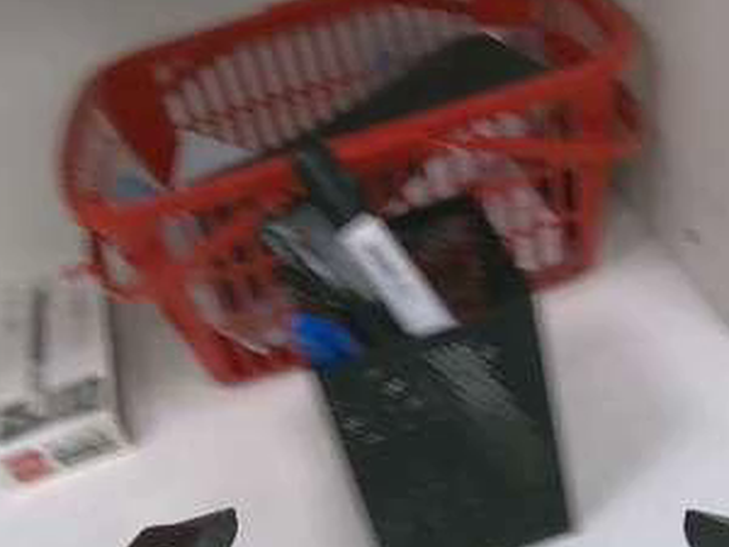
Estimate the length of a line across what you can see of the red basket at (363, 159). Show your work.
True size ≈ 22.3 cm
Edge pixels: (93, 245), (617, 79)
Size in pixels = √((617 - 93)² + (245 - 79)²) = 550 px
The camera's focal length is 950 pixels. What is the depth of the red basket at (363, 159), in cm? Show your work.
Distance = focal length · true size / size in pixels = 950 · 22.3 / 550 = 38.5 cm
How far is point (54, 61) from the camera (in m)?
0.50
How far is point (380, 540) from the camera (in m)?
0.32
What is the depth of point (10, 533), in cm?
40.3
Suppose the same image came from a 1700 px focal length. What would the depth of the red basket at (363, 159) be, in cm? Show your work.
Distance = focal length · true size / size in pixels = 1700 · 22.3 / 550 = 68.9 cm
